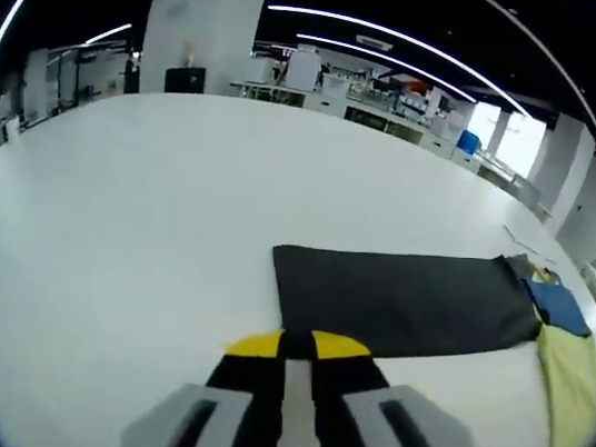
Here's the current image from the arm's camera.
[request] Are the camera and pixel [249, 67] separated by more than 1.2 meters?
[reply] yes
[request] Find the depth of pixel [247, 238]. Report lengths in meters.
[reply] 0.188 meters
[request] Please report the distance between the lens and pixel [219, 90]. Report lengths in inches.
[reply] 82.0 inches
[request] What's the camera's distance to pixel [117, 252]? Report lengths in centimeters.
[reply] 14.1 centimeters
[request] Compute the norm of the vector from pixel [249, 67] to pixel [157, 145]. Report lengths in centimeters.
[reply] 218.0 centimeters
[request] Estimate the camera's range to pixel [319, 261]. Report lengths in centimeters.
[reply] 18.0 centimeters
